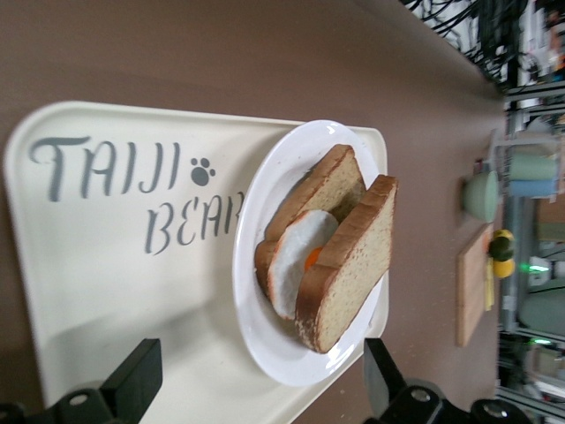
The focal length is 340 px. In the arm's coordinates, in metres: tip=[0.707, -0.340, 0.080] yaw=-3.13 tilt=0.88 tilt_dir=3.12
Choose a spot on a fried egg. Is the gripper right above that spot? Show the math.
Fried egg: pixel (297, 261)
Going straight down, the gripper lands at: (169, 306)
Gap right in the picture ≈ 0.093 m
Gap up in the picture ≈ 0.015 m
Picture right, in the arm's axes = (cos(yaw), sin(yaw)) = (cos(-3.13), sin(-3.13)) = (-1.000, -0.012)
Picture up, in the arm's axes = (-sin(yaw), cos(yaw)) = (0.012, -1.000)
Move = gap right · picture right + gap up · picture up = 0.093 · (-1.000, -0.012) + 0.015 · (0.012, -1.000) = (-0.093, -0.016) m
Target = tip + move = (0.707, -0.340) + (-0.093, -0.016) = (0.614, -0.356) m
Length of the move = √((-0.093)² + (-0.016)²) = 0.094 m
Lined up (within 0.02 m)? 0.094 ≥ 0.02, so no
